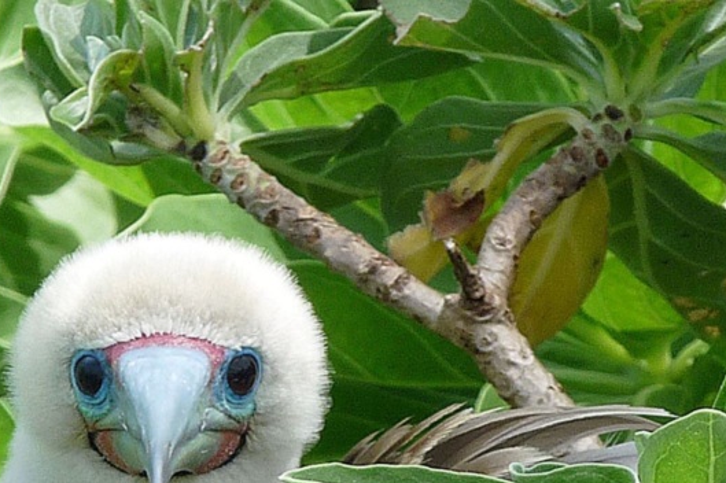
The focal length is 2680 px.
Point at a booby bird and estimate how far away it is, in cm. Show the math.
Location: (194, 453)
Edge pixels: (13, 448), (649, 426)
Size in the image = sqrt((649 - 13)**2 + (448 - 426)**2) = 636 px
Physical size ~ 22.4 cm
Depth = focal length * physical size / size in the image = 2680 * 22.4 / 636 = 94.4 cm
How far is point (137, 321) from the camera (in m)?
0.923
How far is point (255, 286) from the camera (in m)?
0.937
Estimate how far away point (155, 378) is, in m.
0.899
